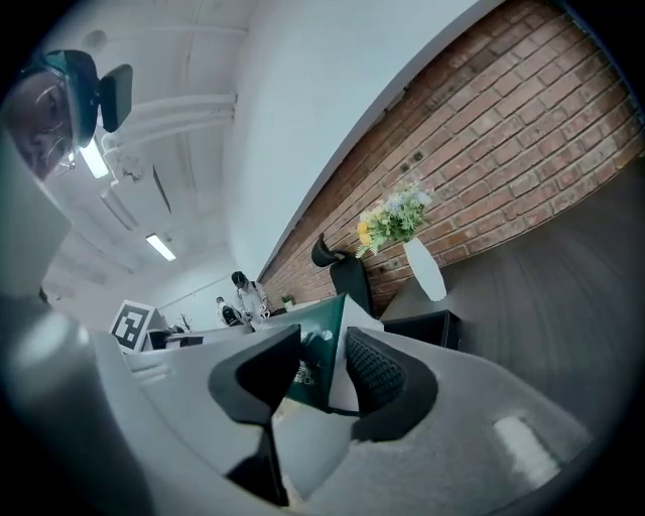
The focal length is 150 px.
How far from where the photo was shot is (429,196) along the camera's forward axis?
1.650 ft

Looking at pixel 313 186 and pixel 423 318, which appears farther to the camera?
pixel 313 186

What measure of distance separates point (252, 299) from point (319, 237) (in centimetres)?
154.7

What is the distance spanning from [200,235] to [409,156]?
13.245 feet

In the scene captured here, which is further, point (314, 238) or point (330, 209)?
point (314, 238)

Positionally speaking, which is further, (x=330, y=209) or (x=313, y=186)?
(x=330, y=209)

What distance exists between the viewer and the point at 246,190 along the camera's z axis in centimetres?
143.5

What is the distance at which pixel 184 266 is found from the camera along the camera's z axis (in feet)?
10.421

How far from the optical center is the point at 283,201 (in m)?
1.000

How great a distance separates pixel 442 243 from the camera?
20.89 inches

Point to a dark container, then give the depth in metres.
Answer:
[422, 329], 0.265 metres

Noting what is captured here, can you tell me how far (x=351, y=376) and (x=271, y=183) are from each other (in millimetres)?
1182

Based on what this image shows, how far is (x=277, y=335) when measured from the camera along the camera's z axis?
89 mm

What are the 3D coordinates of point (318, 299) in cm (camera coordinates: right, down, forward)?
(-4.3, 44.4, 147.7)

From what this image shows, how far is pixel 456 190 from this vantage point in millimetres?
425

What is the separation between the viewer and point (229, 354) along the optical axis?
62mm

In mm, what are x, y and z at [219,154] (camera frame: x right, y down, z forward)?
(-1438, -1391, 1634)

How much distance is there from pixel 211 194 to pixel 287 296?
2.193 metres

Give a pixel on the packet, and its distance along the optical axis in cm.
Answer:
(319,347), 10.3 cm
